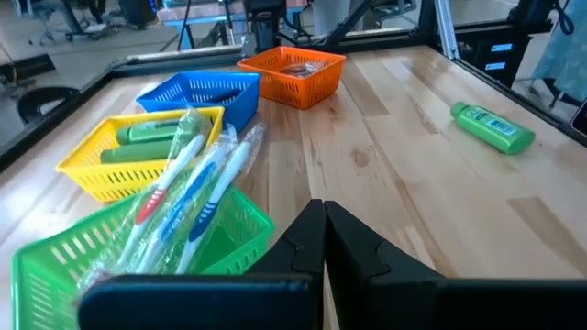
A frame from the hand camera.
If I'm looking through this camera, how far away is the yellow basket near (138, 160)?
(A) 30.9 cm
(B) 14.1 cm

A

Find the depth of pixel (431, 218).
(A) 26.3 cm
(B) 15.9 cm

A

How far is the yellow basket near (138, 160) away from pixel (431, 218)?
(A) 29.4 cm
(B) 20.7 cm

A

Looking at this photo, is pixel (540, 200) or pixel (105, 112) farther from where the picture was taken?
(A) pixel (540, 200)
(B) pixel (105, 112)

B

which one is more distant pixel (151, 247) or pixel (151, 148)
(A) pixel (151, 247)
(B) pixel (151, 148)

B

